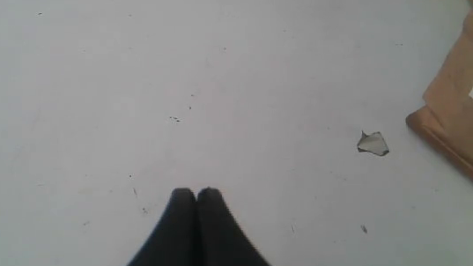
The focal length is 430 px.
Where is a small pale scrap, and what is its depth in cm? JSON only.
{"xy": [373, 144], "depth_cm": 31.0}
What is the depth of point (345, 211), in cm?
27.1
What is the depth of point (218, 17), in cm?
43.6
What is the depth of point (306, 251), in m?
0.254
